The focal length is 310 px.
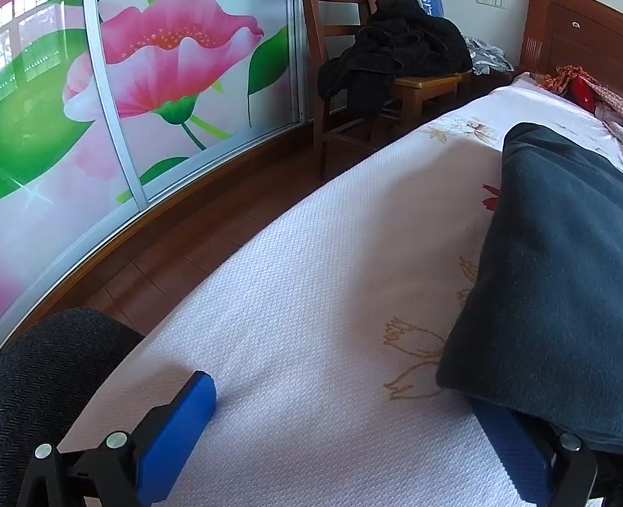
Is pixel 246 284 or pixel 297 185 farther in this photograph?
pixel 297 185

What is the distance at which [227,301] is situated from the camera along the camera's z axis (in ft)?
0.472

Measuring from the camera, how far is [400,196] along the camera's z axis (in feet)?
0.653

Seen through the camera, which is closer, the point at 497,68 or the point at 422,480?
the point at 422,480

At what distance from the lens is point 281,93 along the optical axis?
1186 millimetres

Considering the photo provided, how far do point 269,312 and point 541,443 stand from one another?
0.387 ft

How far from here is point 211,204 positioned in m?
1.115

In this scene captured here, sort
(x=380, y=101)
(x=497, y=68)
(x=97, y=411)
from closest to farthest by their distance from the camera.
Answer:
(x=97, y=411)
(x=380, y=101)
(x=497, y=68)

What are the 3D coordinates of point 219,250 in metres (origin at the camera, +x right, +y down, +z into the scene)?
(-0.298, -0.015, 0.974)

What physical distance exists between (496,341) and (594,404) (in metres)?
0.039

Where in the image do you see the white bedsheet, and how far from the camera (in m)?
(323, 316), 0.133 m

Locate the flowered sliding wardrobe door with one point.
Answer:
(92, 105)

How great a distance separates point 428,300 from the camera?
135mm

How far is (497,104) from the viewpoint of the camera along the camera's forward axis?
44.8 centimetres

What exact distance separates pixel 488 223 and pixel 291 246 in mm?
125

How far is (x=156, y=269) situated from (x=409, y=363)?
98.5cm

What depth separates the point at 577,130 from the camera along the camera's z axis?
0.427 meters

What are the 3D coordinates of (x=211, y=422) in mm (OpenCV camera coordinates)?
(-39, 62, 100)

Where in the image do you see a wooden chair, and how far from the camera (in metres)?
(312, 28), 0.779 metres

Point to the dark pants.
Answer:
[609,276]

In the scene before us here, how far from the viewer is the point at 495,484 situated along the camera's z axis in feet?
0.233
